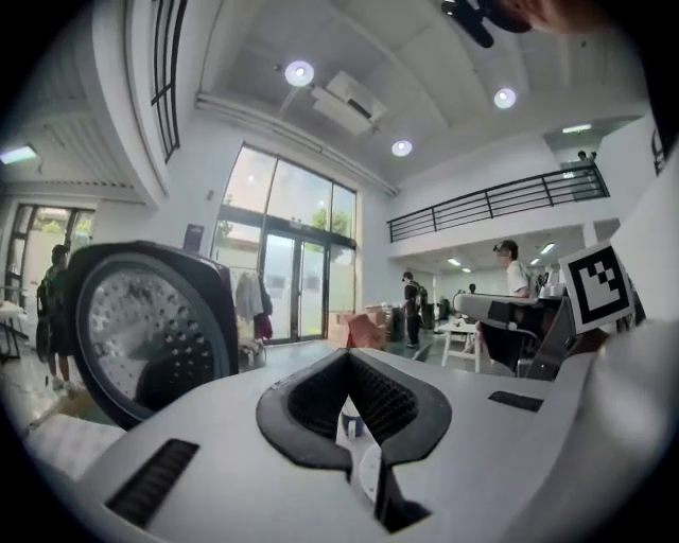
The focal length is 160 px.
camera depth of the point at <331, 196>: 423 centimeters
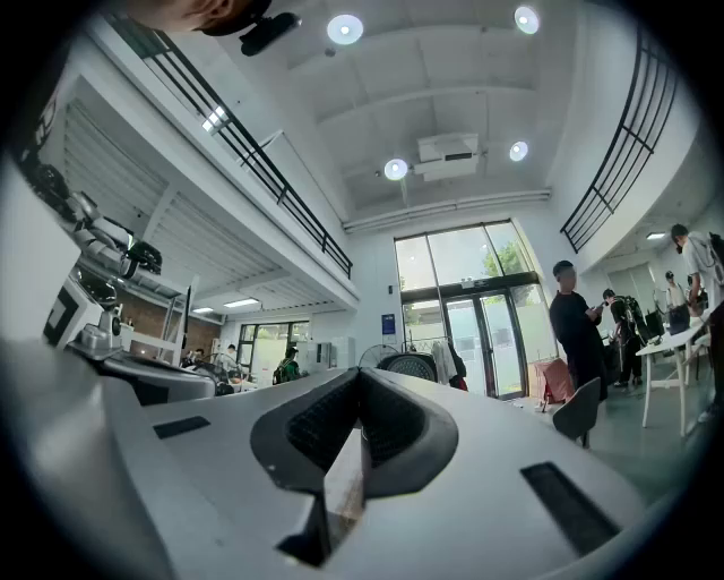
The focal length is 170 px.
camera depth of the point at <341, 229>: 454 centimeters
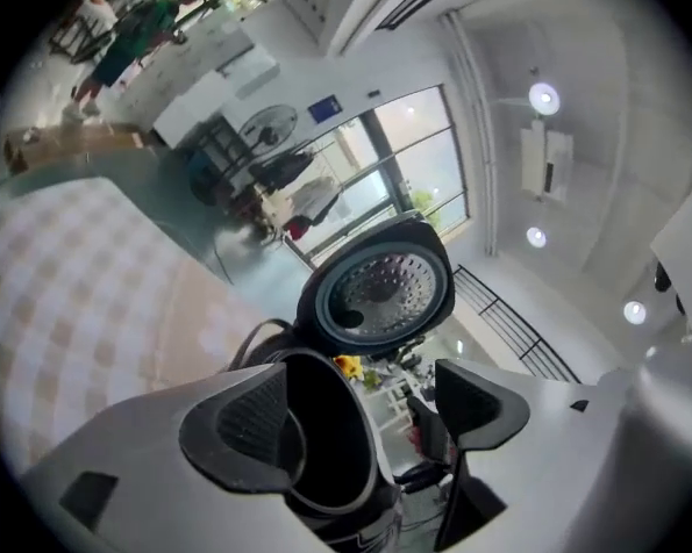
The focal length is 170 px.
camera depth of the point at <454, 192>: 363 centimeters
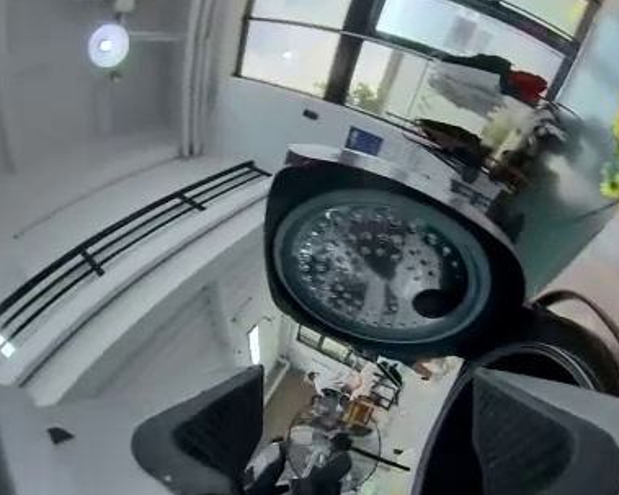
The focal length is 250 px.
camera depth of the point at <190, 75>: 316 centimeters
